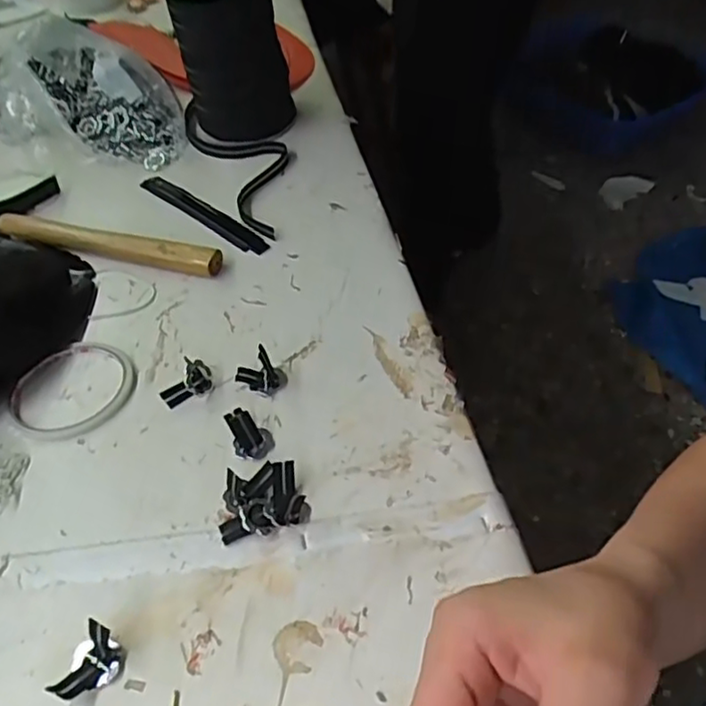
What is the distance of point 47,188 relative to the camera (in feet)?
2.092

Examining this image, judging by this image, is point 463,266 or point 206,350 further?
point 463,266

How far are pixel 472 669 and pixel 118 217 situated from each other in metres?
0.548

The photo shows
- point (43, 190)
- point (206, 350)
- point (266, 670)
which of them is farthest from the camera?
point (43, 190)

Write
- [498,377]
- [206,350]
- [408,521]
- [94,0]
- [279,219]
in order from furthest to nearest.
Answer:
[498,377], [94,0], [279,219], [206,350], [408,521]

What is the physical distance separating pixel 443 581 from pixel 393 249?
11.19 inches

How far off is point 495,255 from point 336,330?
1095 mm

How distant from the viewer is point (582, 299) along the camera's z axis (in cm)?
152.6

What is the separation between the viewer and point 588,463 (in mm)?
1230

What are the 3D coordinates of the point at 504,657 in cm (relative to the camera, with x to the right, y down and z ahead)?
(4.9, 9.8, 21.2)

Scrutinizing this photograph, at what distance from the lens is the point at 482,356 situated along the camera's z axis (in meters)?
1.449

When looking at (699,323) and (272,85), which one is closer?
(272,85)

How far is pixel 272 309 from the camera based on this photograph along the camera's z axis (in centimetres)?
50.9

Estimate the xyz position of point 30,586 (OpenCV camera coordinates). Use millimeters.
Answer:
(-180, 130, 368)

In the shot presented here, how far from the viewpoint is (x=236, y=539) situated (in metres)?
0.379

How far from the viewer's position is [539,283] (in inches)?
60.81

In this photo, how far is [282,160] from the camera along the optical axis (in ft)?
2.108

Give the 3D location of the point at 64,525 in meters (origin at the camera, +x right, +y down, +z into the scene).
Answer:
(-0.173, 0.103, 0.395)

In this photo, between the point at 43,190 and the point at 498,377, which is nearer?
the point at 43,190

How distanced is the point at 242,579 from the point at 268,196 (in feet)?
1.187

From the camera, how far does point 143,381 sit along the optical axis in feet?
1.543

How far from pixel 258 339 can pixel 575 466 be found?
0.914m

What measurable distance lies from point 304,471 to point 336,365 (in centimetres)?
9.1
